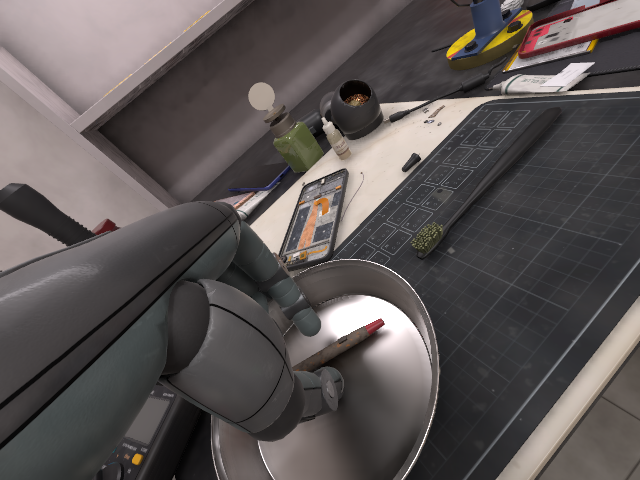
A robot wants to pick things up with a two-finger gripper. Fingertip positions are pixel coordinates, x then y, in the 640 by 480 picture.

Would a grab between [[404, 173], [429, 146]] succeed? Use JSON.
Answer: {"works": false, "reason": "slips"}

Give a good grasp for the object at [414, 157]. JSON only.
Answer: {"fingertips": [[398, 159], [427, 169]]}

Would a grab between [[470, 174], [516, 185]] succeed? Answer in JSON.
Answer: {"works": true}

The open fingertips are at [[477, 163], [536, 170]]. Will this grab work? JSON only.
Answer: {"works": true}

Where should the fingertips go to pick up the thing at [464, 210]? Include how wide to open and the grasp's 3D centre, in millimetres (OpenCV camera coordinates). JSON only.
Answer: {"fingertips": [[472, 179], [505, 189]], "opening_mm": 31, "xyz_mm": [137, -46, 240]}

